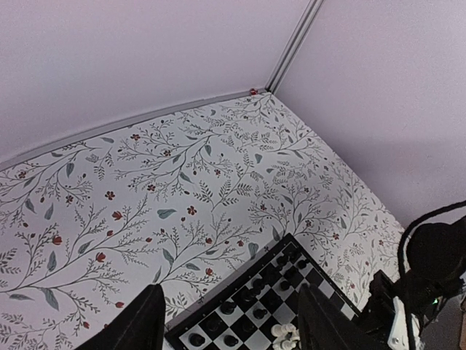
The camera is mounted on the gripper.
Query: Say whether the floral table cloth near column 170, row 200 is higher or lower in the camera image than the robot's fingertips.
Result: Higher
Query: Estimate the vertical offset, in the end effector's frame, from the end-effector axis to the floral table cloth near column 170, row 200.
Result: Down 14 cm
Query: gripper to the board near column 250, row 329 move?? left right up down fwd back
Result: Right 3 cm / down 24 cm / forward 11 cm
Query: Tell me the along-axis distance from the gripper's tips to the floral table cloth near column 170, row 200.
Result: 29 cm
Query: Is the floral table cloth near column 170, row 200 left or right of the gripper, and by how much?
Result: Left 10 cm
